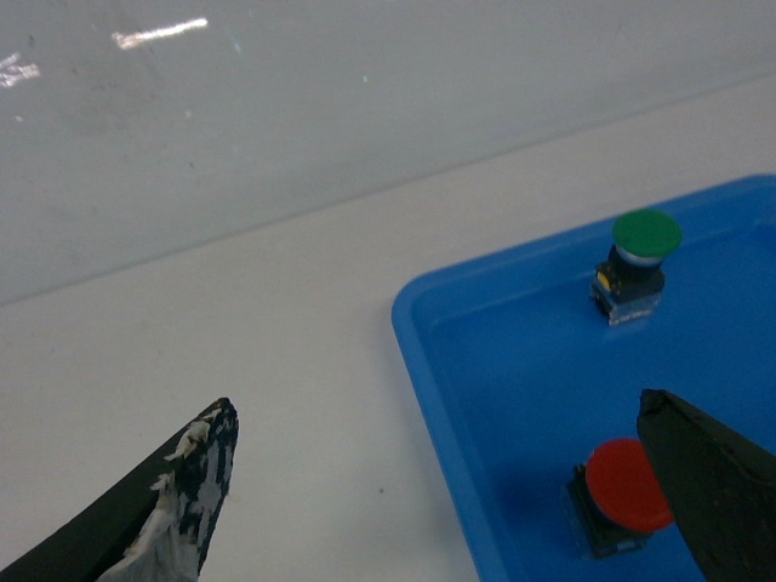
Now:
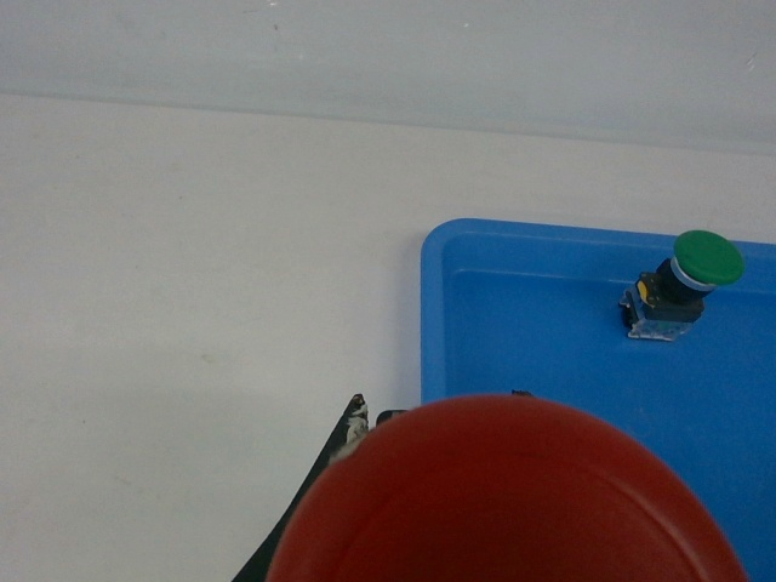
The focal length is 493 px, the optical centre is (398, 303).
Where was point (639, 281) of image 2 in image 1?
[598, 273]
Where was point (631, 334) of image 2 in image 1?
[611, 321]
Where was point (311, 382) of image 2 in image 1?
[337, 483]
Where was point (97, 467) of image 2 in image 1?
out of view
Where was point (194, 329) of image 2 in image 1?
hidden
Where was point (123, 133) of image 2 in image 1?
[88, 311]
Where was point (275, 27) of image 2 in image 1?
[191, 165]
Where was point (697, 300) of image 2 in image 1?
[655, 272]
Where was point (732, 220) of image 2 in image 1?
[663, 176]
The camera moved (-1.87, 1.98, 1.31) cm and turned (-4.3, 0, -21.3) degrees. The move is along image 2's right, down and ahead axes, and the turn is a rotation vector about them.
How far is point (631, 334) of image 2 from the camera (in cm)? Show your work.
Same point in image 1: (611, 321)
Lens distortion: small
Without the rotation = (611, 321) rotated by (4.3, 0, 21.3) degrees = (596, 361)
Parallax in x = 596 - 631 = -35 px
Pixels from centre = 596 - 398 = 198 px
Depth = (focal length · move right - pixels from centre · move ahead) / parallax = (493 · (-1.87) - 198 · 1.31) / (-35) = (-921.91 - 259.38) / (-35) = -1181.29 / (-35) = 33.8 cm
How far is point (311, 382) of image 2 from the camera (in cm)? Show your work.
Same point in image 1: (337, 483)
Lens distortion: small
Without the rotation = (337, 483) rotated by (4.3, 0, 21.3) degrees = (285, 410)
Parallax in y = 410 - 382 = 28 px
Pixels from centre = 410 - 303 = 107 px
Depth = (focal length · move down - pixels from centre · move ahead) / parallax = (493 · 1.98 - 107 · 1.31) / 28 = (976.14 - 140.17) / 28 = 835.97 / 28 = 29.9 cm
